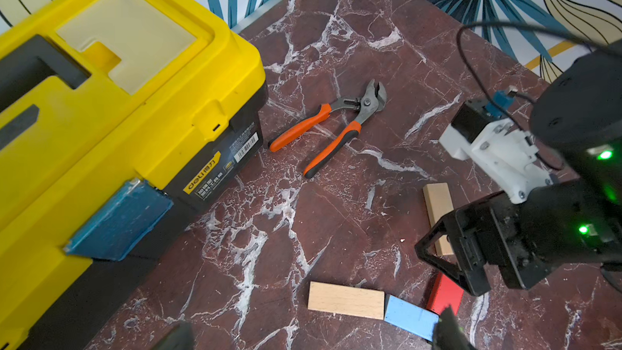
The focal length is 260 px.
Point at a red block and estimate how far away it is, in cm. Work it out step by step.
Position in the image: (446, 295)
Endpoints: (432, 290), (460, 301)
Apparent span = sqrt((460 - 432)**2 + (301 - 290)**2) = 30 px
Actual span ~ 3.5 cm
Depth = focal length * actual span / apparent span = 260 * 3.5 / 30 = 30.3 cm
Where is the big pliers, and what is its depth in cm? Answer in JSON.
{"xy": [371, 103], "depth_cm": 39.7}
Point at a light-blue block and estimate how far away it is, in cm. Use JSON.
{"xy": [405, 315], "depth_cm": 30.5}
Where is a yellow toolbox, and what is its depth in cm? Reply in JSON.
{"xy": [101, 124], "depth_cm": 18.4}
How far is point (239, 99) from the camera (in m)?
0.238
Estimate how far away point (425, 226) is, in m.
0.354
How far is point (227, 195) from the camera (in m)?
0.357
